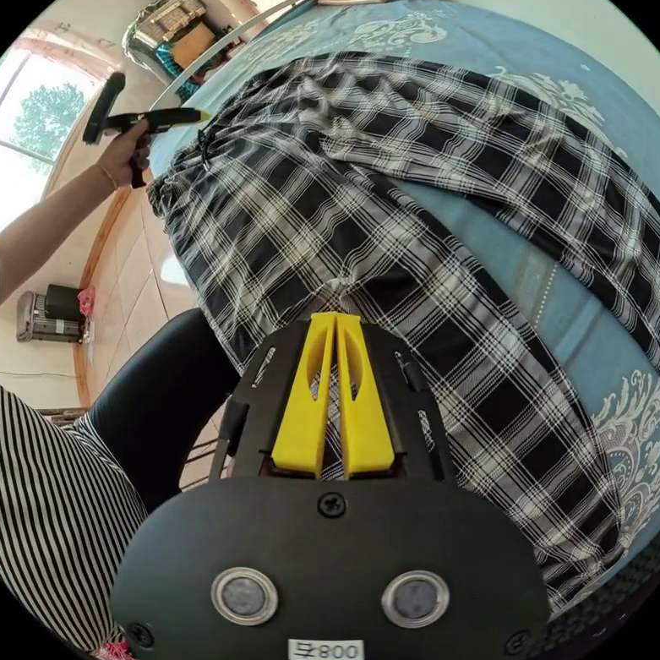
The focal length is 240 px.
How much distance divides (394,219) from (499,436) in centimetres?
24.0

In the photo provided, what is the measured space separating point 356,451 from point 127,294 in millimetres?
2316

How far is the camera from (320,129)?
10.34 inches

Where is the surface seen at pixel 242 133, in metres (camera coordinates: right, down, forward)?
(-0.168, -0.368, 0.340)

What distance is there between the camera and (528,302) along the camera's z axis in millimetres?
176

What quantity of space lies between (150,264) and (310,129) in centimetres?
176.3

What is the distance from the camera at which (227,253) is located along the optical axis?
315 mm

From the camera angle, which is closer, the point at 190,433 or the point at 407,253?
the point at 407,253

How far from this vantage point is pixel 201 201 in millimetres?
359

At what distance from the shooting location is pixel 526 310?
0.176 m

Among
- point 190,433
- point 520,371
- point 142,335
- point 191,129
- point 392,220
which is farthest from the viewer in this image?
point 142,335

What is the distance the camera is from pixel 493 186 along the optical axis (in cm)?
18.9

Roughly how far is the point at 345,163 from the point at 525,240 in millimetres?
226

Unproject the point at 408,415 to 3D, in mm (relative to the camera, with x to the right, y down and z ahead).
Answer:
(25, 27, 71)

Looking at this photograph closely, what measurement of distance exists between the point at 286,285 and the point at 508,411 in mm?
267

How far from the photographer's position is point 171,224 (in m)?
0.383

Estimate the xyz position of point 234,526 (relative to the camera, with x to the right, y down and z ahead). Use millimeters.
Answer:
(-21, 44, 40)

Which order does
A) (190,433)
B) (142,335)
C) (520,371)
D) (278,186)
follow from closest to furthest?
(520,371) → (278,186) → (190,433) → (142,335)

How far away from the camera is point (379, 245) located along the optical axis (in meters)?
0.234

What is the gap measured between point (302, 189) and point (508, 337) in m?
0.293

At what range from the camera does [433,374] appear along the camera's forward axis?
20.4cm

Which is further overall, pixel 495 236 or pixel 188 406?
pixel 188 406

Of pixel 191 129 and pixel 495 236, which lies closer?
pixel 495 236
